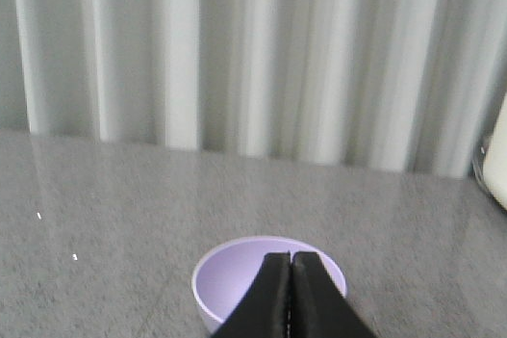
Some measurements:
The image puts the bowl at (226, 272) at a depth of 456 mm.
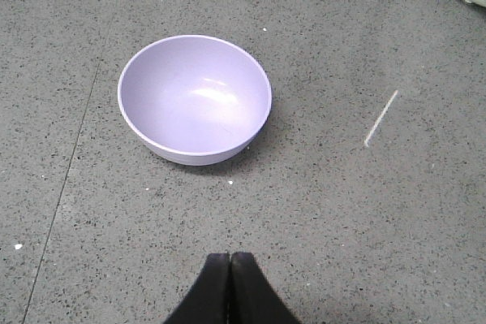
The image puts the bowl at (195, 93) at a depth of 399 mm.
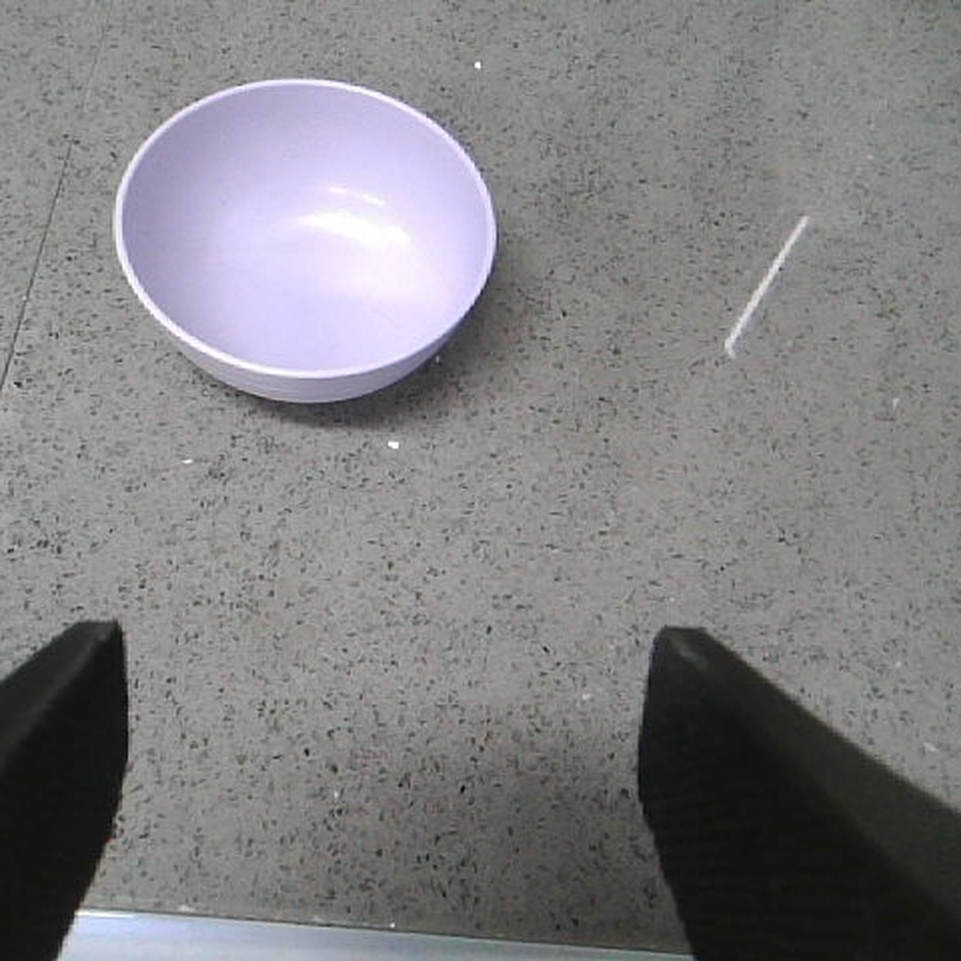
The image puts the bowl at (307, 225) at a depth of 397 mm.
